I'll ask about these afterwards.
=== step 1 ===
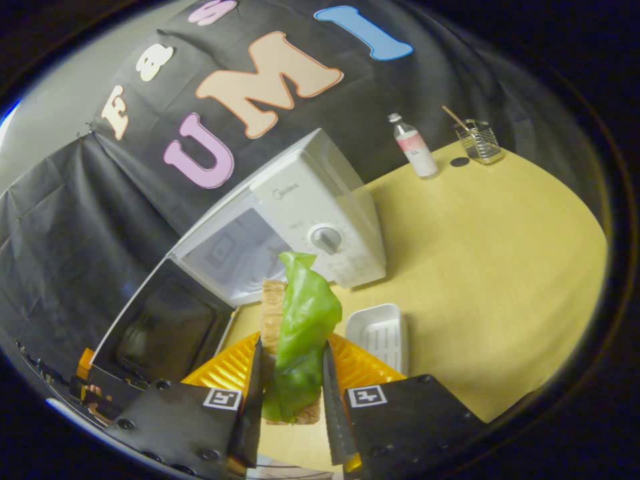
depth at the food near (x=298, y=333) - 10 cm
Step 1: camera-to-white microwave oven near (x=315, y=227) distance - 26 cm
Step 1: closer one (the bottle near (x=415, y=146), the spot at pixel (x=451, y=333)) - the spot at pixel (x=451, y=333)
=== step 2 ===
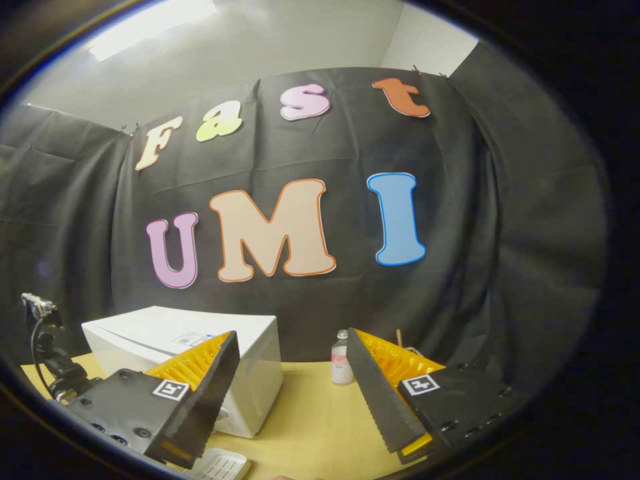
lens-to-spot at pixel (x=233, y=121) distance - 65 cm
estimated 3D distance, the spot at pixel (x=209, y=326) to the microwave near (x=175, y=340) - 10 cm
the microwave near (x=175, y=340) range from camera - 28 cm
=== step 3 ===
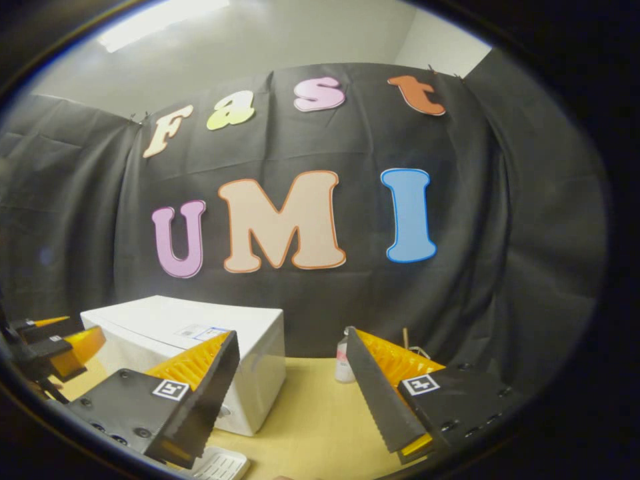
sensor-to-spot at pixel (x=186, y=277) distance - 61 cm
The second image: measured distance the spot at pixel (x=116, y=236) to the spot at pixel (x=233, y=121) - 81 cm
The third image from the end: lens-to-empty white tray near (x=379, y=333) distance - 23 cm
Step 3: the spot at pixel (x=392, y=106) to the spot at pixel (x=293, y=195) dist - 52 cm
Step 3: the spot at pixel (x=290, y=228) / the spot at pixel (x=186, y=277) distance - 41 cm
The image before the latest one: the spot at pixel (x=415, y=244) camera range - 57 cm
